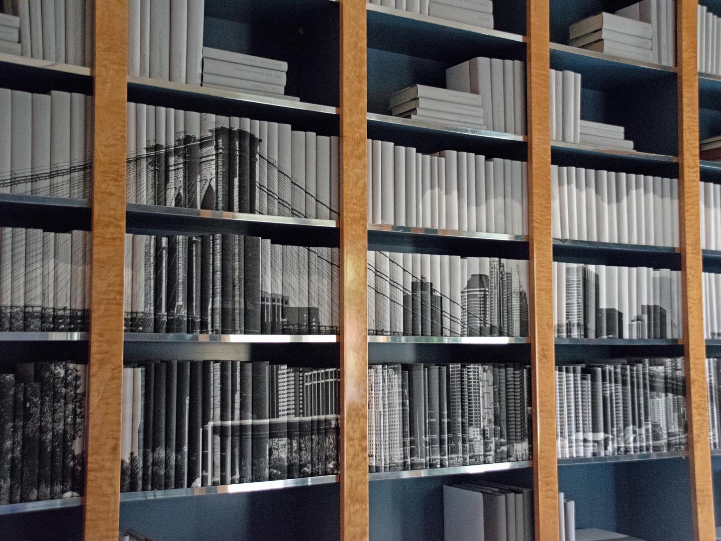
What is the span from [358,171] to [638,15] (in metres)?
1.39

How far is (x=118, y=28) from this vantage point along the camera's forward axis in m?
2.02

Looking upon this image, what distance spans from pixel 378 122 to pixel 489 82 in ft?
1.53

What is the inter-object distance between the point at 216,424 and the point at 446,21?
4.63 feet

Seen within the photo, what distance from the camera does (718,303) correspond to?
9.79 ft

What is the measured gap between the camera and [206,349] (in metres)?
2.43

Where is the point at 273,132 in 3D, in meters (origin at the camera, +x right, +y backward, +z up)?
(-0.24, -2.26, 0.39)

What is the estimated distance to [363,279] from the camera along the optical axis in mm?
2324

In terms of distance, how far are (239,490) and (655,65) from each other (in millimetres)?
2068

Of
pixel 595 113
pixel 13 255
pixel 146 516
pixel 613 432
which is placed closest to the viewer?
pixel 13 255

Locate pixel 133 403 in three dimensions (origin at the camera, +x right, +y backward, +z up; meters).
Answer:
(-0.57, -2.00, -0.33)

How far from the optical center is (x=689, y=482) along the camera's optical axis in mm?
2858

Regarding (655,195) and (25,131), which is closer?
(25,131)

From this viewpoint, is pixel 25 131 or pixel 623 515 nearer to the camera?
pixel 25 131

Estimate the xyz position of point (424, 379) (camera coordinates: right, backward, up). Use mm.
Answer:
(194, -2437, -329)

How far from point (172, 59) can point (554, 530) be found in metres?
1.83

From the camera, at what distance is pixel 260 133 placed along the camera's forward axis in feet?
7.38

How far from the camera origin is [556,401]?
2624 millimetres

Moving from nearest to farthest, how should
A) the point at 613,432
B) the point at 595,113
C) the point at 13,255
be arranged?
the point at 13,255
the point at 613,432
the point at 595,113

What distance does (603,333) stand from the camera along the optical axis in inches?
108

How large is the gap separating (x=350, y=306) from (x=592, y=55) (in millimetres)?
1276

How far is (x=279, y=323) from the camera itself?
2.23 m
